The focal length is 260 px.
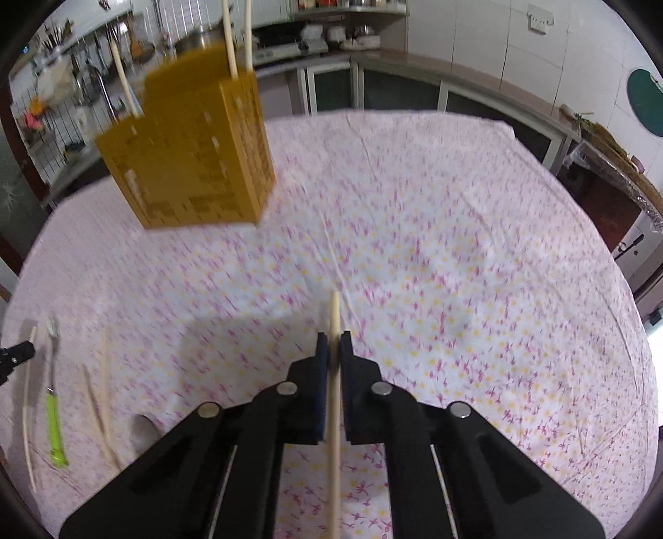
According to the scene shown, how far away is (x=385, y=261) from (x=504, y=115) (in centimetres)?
94.7

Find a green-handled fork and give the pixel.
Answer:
[54,419]

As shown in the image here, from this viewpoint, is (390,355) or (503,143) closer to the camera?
(390,355)

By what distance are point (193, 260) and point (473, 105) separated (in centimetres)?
107.0

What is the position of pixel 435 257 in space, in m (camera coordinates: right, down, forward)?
(0.081, -0.012, 0.190)

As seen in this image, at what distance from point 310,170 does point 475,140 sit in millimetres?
267

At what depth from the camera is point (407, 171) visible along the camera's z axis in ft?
0.85

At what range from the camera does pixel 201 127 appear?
0.484 ft

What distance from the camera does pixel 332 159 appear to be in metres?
0.28

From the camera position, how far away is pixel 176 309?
177 mm

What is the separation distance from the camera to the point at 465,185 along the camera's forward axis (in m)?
0.24

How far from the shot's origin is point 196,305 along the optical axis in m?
0.18

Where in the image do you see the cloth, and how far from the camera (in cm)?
(456, 249), 19.4 cm

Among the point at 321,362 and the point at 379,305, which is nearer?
the point at 321,362

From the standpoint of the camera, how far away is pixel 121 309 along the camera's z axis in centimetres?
17.7

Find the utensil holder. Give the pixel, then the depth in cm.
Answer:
(187, 154), 16.5 cm

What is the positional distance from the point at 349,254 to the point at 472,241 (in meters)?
0.11

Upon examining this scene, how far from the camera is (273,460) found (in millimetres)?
48

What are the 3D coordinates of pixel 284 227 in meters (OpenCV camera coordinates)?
(-0.041, -0.039, 0.219)

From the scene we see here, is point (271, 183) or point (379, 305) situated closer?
point (379, 305)
